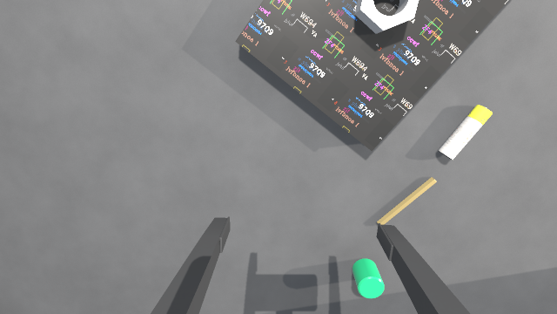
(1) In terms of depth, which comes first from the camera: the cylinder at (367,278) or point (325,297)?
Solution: cylinder at (367,278)
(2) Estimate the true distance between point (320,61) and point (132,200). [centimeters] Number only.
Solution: 23.0
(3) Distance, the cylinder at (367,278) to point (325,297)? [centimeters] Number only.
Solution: 6.8
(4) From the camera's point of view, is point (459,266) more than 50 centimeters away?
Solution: No.
